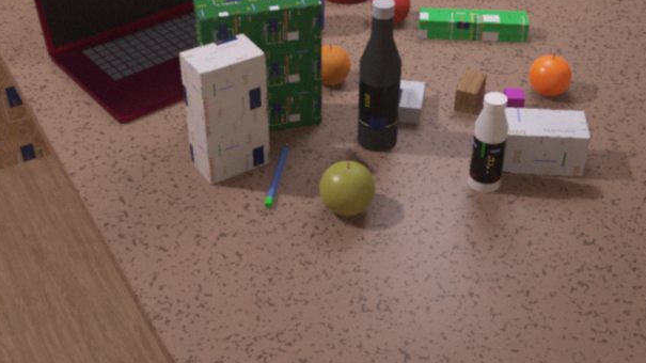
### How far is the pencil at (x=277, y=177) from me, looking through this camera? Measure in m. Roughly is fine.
1.3

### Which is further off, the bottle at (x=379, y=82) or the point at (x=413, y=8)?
point at (x=413, y=8)

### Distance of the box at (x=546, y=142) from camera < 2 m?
yes

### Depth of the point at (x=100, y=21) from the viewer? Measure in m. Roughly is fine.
1.6

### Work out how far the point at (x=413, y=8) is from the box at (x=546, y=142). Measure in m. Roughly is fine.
0.5

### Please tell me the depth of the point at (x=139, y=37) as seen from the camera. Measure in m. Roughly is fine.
1.6

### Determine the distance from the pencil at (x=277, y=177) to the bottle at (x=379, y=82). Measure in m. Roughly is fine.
0.2

